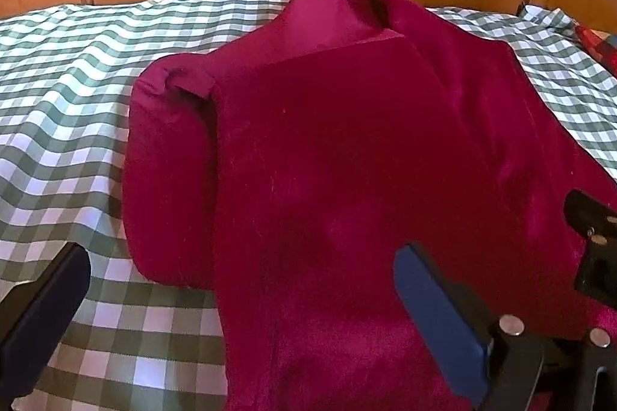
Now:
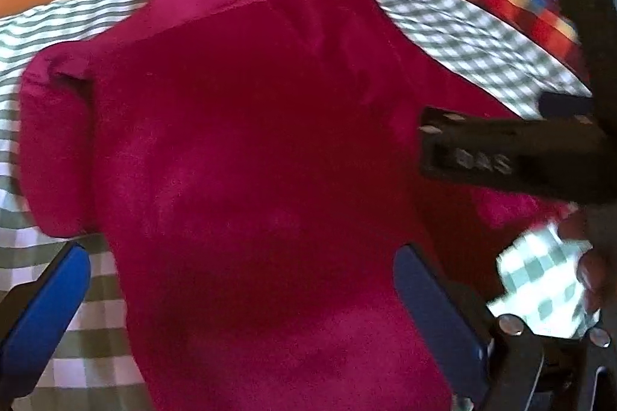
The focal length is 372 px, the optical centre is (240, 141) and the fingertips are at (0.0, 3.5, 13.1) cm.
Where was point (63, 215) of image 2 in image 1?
[165, 257]
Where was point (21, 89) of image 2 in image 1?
[132, 96]
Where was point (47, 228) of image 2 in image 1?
[144, 267]
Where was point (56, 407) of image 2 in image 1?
out of view
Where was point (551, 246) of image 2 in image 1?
out of view
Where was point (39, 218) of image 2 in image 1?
[136, 252]
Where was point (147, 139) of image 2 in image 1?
[270, 185]
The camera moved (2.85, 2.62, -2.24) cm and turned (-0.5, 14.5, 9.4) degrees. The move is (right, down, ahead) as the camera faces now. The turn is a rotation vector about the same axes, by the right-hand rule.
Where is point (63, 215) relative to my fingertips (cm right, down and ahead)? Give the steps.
Same point in image 1: (165, 257)
Lens distortion: noticeable, but triangulation still works here
Corrected for the turn = (165, 257) rotated by (0.5, -14.5, -9.4) degrees = (83, 282)
Shift in y = 282 - 215 = 67 px
Pixels from centre = 282 - 141 = 141 px
Depth = (focal length * move down - pixels from centre * move ahead) / shift = (372 * 2.62 - 141 * (-2.24)) / 67 = (974.64 - (-315.84)) / 67 = 1290.48 / 67 = 19.3 cm
Right of the camera ~ -10.1 cm
Down from the camera ~ 4.3 cm
Offset = (right, down, depth) - fingertips = (-10.1, 4.3, 19.3) - (0.0, 3.5, 13.1) = (-10.1, 0.8, 6.2) cm
Would the fingertips close on that exact spot? no
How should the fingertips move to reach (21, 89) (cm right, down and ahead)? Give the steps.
Same point in image 1: (132, 96)
Lens distortion: too large to triangulate
Depth ~ 26.7 cm
Right of the camera ~ -18.1 cm
Down from the camera ~ -4.2 cm
Offset = (right, down, depth) - fingertips = (-18.1, -4.2, 26.7) - (0.0, 3.5, 13.1) = (-18.1, -7.7, 13.6) cm
Would the fingertips close on that exact spot? no
